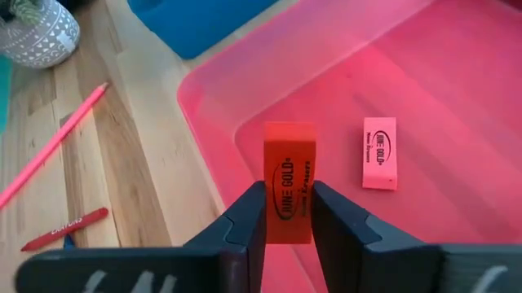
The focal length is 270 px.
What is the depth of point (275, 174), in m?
0.10
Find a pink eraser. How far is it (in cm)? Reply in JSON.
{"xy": [379, 165], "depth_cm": 17.3}
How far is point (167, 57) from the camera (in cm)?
29.4
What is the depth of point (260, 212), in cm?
7.7
